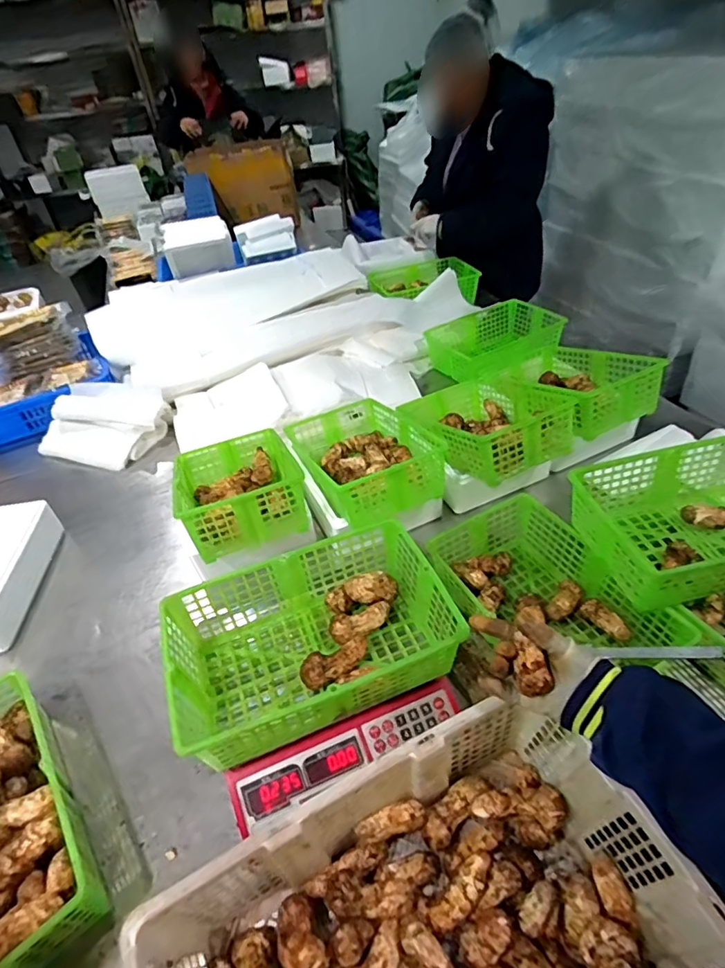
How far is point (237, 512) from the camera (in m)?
0.94
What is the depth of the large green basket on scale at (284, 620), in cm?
67.5
